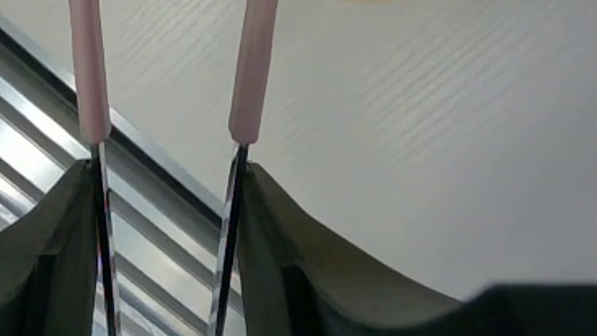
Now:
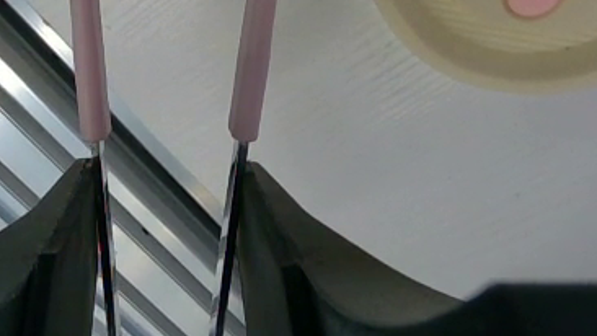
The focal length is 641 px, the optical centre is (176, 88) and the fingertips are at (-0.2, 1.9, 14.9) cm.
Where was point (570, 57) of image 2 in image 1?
out of view
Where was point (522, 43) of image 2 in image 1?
out of view
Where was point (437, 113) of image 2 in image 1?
[333, 38]
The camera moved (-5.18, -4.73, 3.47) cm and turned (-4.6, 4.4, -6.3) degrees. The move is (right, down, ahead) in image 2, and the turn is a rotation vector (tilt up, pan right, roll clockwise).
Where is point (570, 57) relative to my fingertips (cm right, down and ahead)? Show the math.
In image 1: out of view, so can't triangulate
Depth by eye ≈ 21.0 cm
Right of the camera ≈ 13.1 cm
Down from the camera ≈ -1.0 cm
From the fingertips = (right, down, depth) - fingertips = (13.1, -1.0, 21.0) - (-0.2, 1.9, 14.9) = (13.3, -2.9, 6.1) cm
Is that point where the fingertips would close? no
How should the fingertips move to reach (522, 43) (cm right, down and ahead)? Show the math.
In image 1: out of view, so can't triangulate
Depth by eye ≈ 21.0 cm
Right of the camera ≈ 11.5 cm
Down from the camera ≈ -1.5 cm
From the fingertips = (right, down, depth) - fingertips = (11.5, -1.5, 21.0) - (-0.2, 1.9, 14.9) = (11.7, -3.4, 6.1) cm
Is that point where the fingertips would close? no
